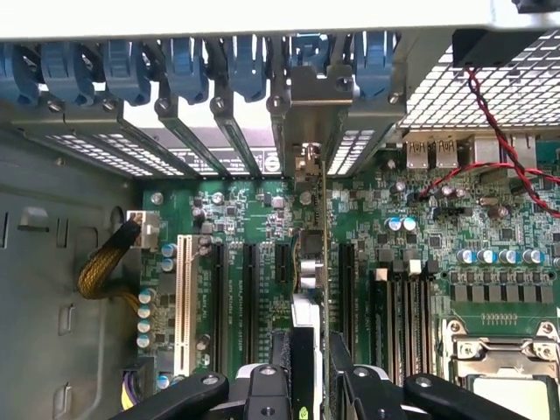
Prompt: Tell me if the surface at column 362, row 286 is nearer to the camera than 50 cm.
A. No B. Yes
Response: B

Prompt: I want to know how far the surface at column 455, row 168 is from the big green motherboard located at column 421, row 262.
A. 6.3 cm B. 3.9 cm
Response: A

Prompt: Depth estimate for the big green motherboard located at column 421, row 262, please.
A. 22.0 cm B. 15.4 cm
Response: A

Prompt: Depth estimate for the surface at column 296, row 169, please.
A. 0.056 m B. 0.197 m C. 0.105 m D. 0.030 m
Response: B

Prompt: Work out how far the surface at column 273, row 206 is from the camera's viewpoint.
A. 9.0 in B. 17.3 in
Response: A

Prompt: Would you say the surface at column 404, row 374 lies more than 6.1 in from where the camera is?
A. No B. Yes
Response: B

